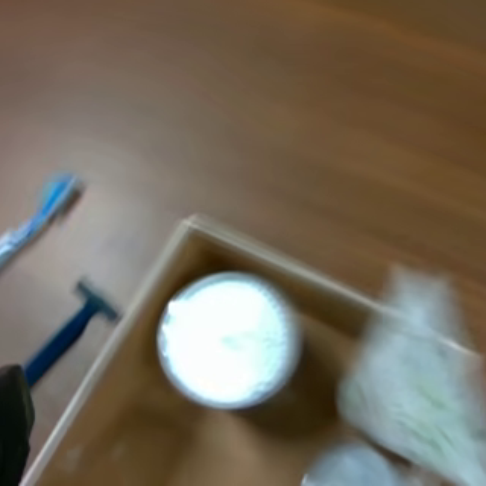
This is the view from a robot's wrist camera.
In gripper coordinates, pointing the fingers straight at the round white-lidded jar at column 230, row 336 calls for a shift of 3.2 centimeters to the left and 12.2 centimeters down.
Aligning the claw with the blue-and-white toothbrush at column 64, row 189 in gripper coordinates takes 19.4 centimeters to the left and 9.2 centimeters down.
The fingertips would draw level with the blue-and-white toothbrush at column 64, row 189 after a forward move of 33.0 centimeters.
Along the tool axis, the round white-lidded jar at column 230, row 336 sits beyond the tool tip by 16.8 centimeters.
